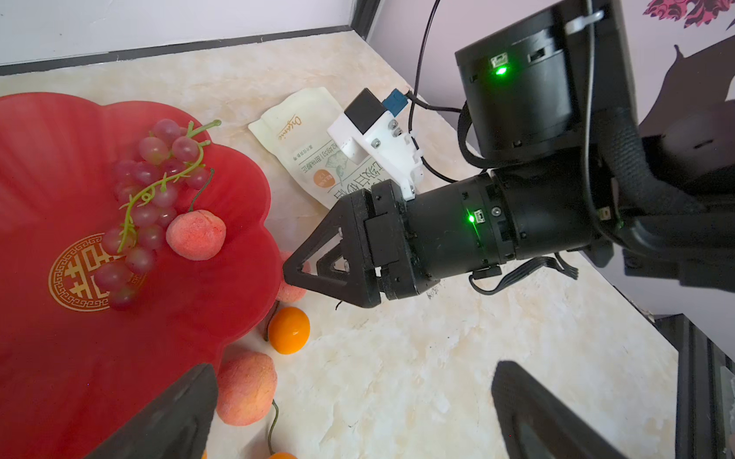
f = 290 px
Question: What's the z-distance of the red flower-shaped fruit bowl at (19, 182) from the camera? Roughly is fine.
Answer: 20 cm

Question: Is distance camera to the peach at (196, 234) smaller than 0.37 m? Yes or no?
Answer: yes

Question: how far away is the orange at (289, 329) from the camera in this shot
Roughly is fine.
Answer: 22 cm

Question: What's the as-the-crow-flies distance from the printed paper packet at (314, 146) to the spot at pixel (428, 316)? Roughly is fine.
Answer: 22 cm

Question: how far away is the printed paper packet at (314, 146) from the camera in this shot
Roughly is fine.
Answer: 34 cm

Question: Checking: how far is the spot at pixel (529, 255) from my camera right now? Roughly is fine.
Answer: 18 cm

